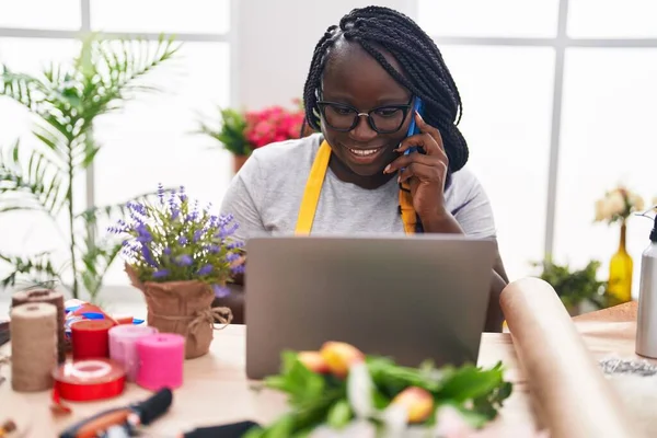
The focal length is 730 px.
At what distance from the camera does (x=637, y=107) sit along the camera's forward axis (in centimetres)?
335

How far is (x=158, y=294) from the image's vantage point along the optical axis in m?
1.01

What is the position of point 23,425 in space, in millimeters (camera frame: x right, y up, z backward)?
(-325, -220, -777)

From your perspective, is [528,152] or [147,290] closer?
[147,290]

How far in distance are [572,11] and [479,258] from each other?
280 centimetres

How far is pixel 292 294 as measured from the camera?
89 cm

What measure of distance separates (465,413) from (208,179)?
9.91 ft

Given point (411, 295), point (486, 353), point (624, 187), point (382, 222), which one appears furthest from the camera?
point (624, 187)

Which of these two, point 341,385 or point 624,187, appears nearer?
point 341,385

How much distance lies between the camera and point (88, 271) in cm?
283

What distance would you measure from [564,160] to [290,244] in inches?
111

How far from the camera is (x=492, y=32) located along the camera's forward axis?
11.0 ft

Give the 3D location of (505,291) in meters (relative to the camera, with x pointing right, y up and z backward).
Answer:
(0.27, -0.11, -1.12)

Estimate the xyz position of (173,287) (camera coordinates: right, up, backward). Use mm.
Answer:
(-213, -94, -1003)

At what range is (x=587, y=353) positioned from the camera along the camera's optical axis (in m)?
0.86

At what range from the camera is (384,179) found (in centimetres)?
166

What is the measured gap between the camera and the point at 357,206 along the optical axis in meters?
1.64

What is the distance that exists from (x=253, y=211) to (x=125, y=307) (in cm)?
206

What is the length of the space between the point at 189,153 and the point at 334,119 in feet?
7.00

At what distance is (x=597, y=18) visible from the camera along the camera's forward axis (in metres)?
3.31

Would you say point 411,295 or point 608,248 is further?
point 608,248

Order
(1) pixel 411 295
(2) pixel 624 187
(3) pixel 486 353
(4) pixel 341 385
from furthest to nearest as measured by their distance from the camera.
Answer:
(2) pixel 624 187 → (3) pixel 486 353 → (1) pixel 411 295 → (4) pixel 341 385

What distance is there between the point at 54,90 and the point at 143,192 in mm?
964
